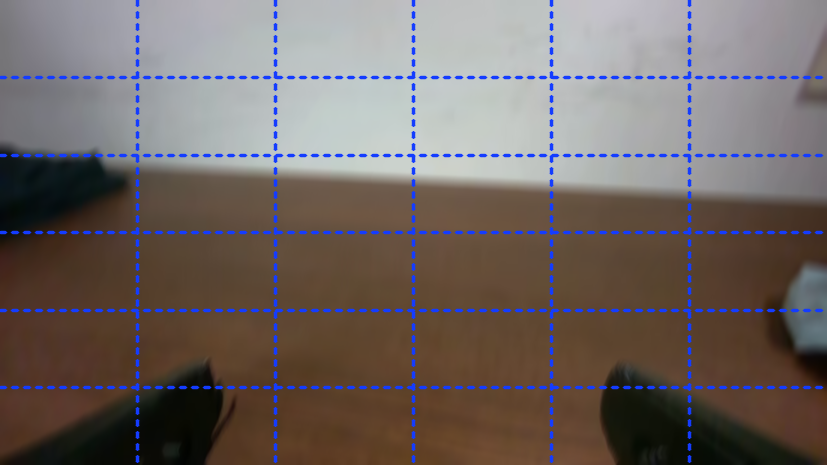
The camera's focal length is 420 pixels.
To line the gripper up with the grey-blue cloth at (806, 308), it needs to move 0.314 m to the right.
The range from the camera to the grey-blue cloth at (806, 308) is 0.330 m.
